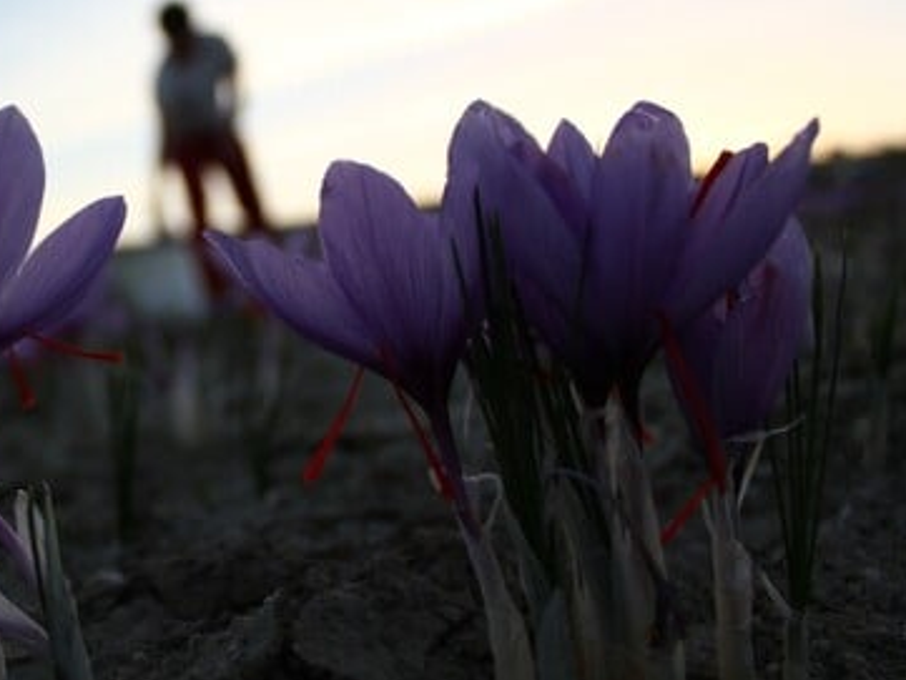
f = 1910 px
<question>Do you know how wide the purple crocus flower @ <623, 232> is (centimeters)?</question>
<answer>~4.7cm.</answer>
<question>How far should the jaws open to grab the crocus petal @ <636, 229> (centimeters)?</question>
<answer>~1.5cm.</answer>
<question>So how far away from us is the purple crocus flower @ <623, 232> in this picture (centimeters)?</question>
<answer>~29.3cm.</answer>
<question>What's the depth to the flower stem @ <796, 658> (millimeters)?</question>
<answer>~320mm.</answer>
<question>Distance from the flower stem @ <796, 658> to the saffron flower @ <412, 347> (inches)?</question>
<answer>~3.3in.</answer>
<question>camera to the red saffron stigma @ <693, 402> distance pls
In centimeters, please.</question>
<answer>~29.9cm.</answer>
